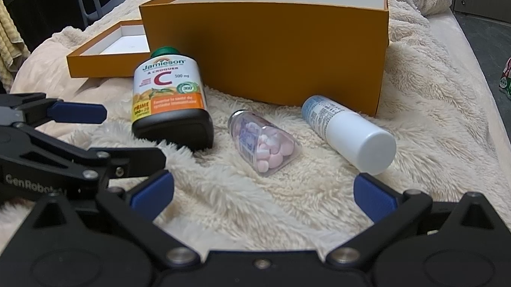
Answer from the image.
Does dragging the white bottle @ (350, 135) rightward take it away from the middle of the image?
(1) no (2) yes
2
Consider two statements: the white bottle @ (350, 135) is to the right of the pill bottle @ (263, 142), and the white bottle @ (350, 135) is to the left of the pill bottle @ (263, 142). Which statement holds, the first claim or the second claim?
(1) the second claim (2) the first claim
2
